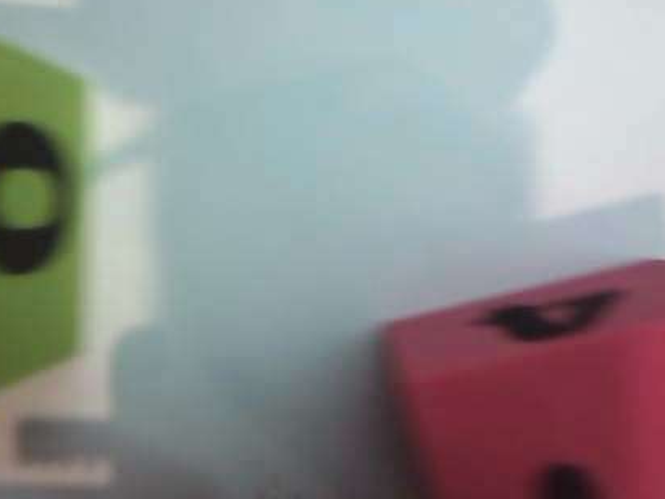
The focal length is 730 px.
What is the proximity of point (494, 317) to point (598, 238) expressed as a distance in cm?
3.3

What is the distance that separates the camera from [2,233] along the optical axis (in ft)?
0.338

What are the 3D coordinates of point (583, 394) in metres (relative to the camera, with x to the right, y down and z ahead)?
(0.028, 0.016, 0.082)

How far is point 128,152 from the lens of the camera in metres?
0.135

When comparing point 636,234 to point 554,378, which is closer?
point 554,378

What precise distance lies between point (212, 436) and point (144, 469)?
0.046 feet

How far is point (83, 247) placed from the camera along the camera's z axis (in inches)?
5.19

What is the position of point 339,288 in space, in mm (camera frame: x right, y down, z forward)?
(1, 7, 134)

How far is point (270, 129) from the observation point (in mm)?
134

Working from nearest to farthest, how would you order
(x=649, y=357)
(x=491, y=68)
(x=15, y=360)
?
(x=649, y=357)
(x=15, y=360)
(x=491, y=68)

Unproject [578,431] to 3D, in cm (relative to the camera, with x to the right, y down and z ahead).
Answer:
(2.7, 2.0, 8.2)

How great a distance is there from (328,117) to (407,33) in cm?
2.1

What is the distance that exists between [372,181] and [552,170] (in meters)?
0.033

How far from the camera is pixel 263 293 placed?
13.5 cm

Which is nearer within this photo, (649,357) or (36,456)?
(649,357)

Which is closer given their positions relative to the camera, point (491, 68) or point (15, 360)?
point (15, 360)

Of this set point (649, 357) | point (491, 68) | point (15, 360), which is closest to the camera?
point (649, 357)

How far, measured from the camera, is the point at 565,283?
12.8 cm

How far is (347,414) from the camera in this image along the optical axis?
0.135 meters

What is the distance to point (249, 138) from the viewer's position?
13.4 cm

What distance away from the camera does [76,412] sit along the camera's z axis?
0.138 meters

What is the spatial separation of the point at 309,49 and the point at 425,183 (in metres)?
0.032

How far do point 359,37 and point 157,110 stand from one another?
39 mm
